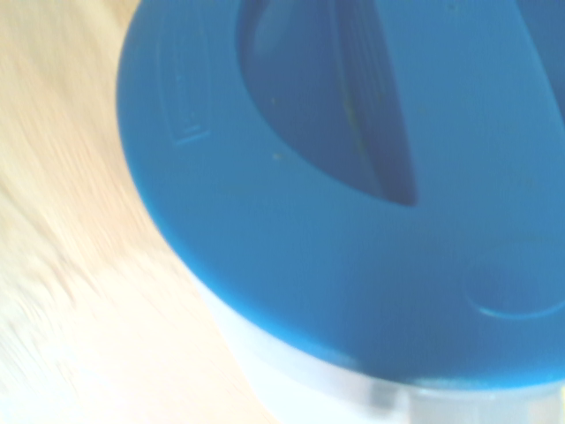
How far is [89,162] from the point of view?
34.3 cm

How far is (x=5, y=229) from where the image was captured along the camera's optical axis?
34.5 cm

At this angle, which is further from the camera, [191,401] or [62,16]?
[191,401]

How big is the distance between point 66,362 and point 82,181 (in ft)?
0.467

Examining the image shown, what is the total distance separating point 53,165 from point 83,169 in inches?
0.69

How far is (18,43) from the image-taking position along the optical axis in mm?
309

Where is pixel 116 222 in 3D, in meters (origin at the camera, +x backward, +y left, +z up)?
(-0.363, 0.113, -0.010)

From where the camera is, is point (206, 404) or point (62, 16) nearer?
point (62, 16)

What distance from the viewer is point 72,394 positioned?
16.07 inches

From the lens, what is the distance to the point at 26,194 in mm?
340

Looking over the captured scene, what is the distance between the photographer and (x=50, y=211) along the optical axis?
1.143ft

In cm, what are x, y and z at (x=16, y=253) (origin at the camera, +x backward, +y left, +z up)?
(-35.3, 17.4, -3.0)

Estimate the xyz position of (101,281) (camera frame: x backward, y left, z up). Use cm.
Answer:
(-37.6, 12.7, -5.2)

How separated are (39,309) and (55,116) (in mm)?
137

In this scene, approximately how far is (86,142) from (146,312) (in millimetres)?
133

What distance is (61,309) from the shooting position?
1.239 ft

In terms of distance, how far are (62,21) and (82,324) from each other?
0.206 metres

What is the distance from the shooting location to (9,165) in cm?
33.0

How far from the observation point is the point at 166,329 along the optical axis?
0.406 m

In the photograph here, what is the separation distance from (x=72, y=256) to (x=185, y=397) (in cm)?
15.4
